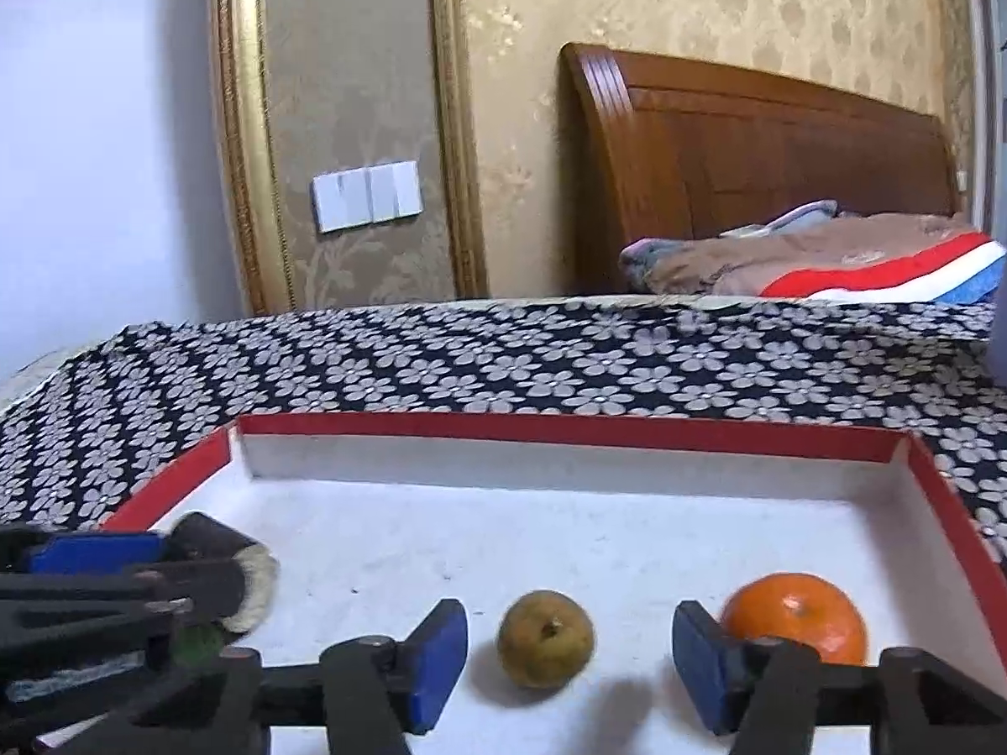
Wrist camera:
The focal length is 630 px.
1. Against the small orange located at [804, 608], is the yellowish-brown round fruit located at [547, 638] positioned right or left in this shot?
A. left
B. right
A.
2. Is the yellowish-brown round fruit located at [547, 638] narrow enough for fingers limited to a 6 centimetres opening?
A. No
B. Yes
B.
